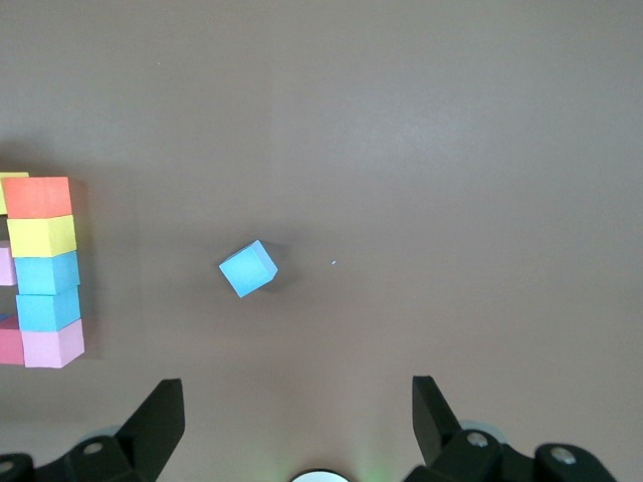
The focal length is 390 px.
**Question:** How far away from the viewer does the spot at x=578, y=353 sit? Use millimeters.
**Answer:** 656 mm

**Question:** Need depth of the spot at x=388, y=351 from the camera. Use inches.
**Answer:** 26.2 in

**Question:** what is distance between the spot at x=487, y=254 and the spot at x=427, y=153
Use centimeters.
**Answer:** 19.2 cm

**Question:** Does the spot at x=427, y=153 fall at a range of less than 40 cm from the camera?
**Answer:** no

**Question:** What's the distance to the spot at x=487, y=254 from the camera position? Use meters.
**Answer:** 0.631 m

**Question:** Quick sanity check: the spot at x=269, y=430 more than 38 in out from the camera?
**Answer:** no

